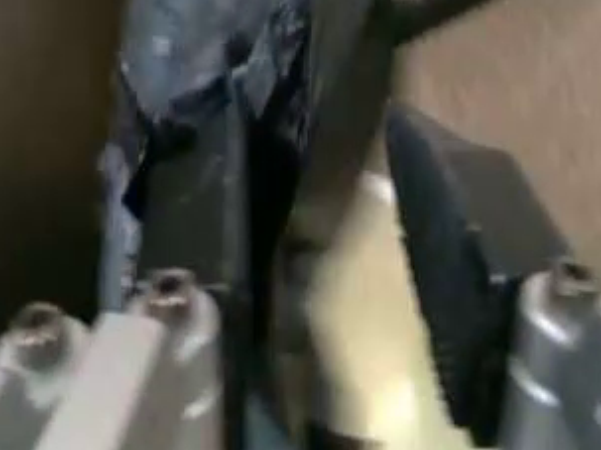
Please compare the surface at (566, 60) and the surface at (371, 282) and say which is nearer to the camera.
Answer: surface at (371, 282)
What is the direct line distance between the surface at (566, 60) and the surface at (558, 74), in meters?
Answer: 0.014
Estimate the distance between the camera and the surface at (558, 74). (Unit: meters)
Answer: 0.692
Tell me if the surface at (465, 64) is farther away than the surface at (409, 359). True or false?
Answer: true
